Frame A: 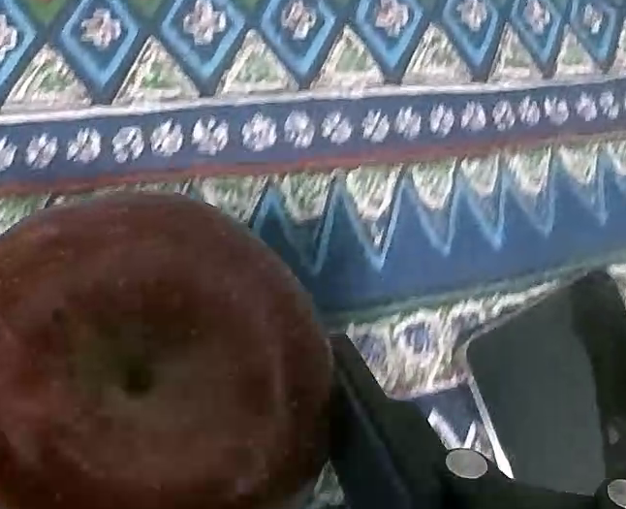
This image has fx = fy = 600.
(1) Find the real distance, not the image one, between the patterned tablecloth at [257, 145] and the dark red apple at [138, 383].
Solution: About 12.6 cm apart.
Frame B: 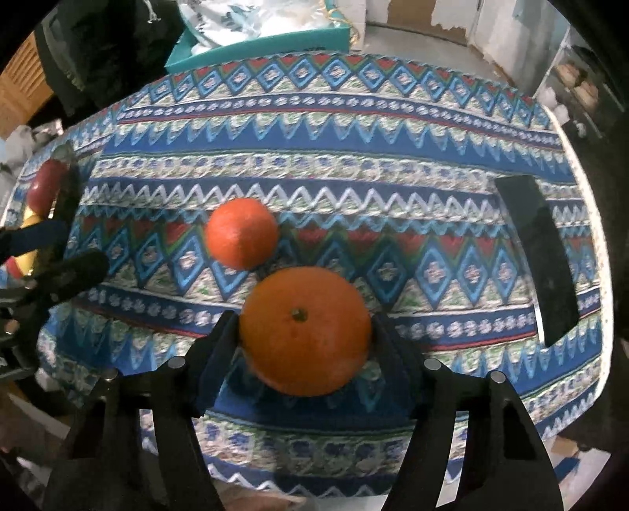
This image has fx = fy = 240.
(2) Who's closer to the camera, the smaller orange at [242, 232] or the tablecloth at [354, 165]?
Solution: The nearer one is the smaller orange.
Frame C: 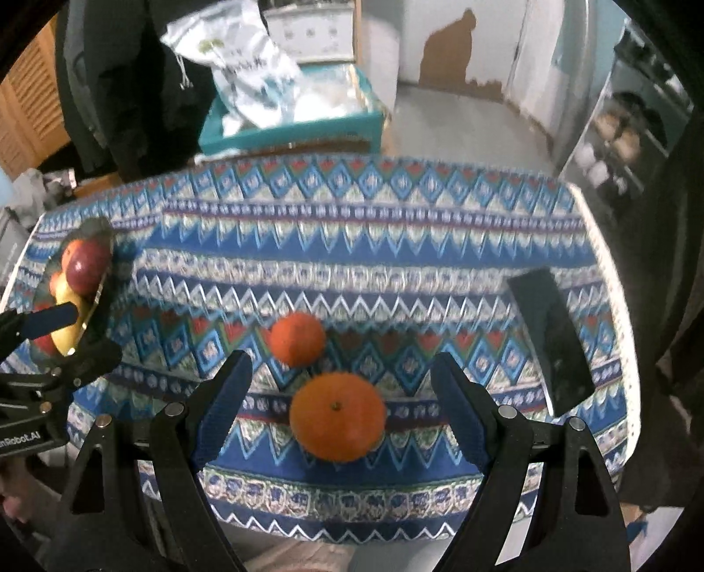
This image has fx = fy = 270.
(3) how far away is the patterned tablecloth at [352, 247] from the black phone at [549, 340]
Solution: My estimate is 23.2 cm.
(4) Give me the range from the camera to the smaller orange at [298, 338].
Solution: The smaller orange at [298, 338] sits about 19.9 cm away.
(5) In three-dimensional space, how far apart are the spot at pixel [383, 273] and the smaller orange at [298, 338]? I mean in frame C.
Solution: Roughly 11.4 cm in a straight line.
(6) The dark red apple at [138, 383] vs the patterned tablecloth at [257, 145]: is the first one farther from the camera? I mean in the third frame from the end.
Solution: No.
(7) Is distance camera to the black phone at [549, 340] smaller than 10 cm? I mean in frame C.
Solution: No.
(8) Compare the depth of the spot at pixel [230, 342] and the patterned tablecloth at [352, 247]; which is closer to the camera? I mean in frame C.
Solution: The nearer one is the spot at pixel [230, 342].
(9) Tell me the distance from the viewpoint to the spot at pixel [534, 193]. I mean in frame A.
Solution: Roughly 21.9 cm.
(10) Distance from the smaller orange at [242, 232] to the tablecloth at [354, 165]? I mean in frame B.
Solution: It comes to 11.0 cm.
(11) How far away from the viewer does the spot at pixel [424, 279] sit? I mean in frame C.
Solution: Around 26.4 cm.
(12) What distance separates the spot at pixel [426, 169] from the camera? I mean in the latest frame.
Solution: 30.2 cm.
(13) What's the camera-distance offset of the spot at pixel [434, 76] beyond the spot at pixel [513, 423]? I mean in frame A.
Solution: Around 3.4 cm, I think.
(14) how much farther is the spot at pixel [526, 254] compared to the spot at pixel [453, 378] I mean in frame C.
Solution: Just about 17.3 cm.
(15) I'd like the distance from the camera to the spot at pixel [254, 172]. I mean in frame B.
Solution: Around 18.8 cm.
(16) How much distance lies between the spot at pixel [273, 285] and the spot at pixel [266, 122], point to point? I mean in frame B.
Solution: Close to 16.7 cm.
